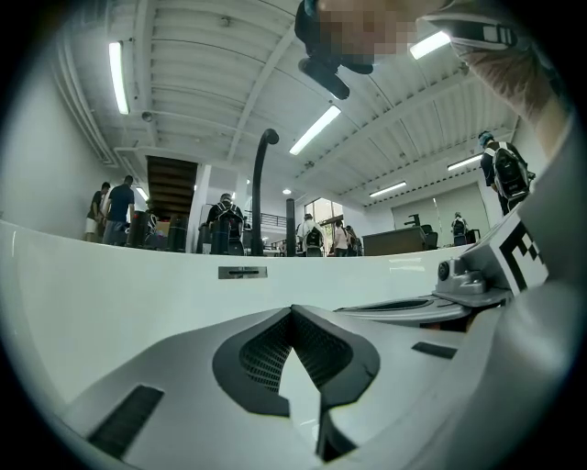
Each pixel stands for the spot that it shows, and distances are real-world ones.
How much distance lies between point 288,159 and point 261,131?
37.06 inches

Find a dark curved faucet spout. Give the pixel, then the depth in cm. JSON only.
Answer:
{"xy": [257, 184], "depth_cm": 38.2}

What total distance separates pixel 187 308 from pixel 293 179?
3.921m

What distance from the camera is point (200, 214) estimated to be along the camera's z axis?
339.7 centimetres

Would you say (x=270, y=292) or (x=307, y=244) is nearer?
(x=270, y=292)

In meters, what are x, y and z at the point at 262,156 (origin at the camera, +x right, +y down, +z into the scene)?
(-0.081, -0.210, 0.338)

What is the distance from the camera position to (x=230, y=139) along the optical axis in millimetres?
2292

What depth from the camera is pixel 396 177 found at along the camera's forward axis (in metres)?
3.127

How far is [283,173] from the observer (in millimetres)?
3566

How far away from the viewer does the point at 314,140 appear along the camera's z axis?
2.447 meters

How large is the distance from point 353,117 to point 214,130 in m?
2.522

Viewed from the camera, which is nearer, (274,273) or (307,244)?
(274,273)

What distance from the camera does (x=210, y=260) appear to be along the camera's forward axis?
264 mm

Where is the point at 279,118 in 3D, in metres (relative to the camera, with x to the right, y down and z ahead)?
(-0.233, -1.975, 1.945)

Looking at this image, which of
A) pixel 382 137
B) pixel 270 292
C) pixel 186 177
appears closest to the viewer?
pixel 270 292

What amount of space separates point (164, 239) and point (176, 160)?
2.071m

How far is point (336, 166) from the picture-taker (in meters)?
3.236

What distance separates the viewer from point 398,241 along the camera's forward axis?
2.870 ft
